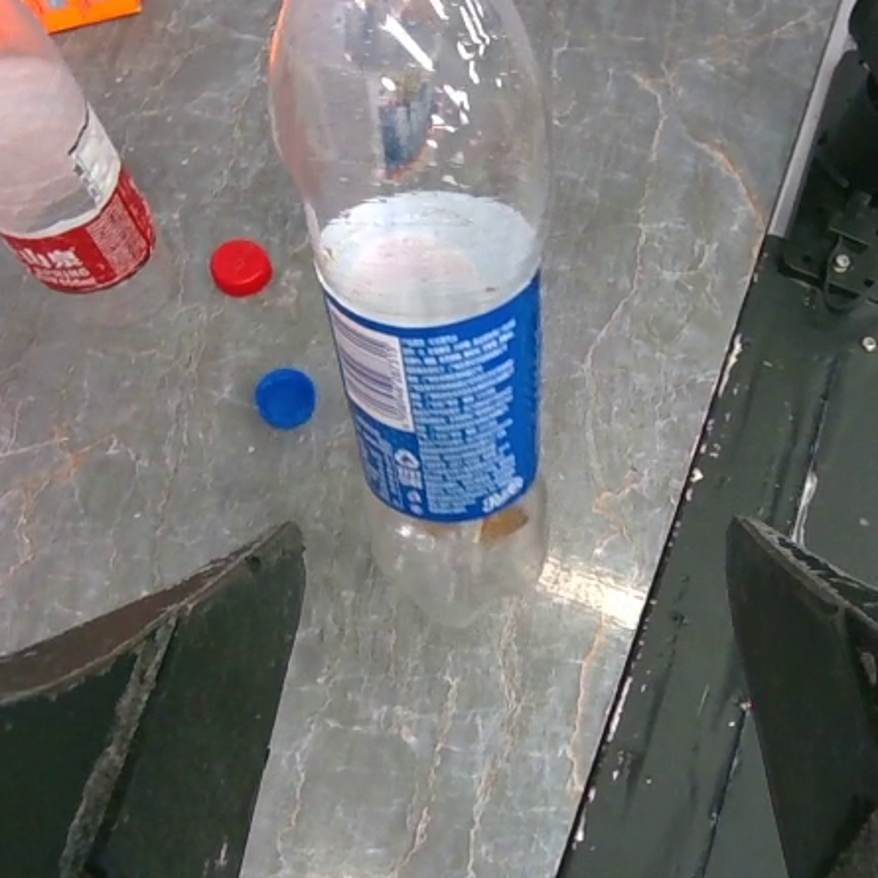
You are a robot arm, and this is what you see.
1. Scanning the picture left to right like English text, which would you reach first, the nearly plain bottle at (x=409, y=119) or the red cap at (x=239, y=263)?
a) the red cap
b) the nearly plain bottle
a) the red cap
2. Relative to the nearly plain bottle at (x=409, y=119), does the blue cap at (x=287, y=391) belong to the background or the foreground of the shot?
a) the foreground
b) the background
b) the background
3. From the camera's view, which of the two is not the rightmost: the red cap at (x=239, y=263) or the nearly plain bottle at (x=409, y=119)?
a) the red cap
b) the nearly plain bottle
a) the red cap
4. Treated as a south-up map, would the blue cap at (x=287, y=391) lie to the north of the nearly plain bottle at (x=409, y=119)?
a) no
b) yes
b) yes
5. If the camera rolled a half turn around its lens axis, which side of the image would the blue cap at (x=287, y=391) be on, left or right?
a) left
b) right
b) right
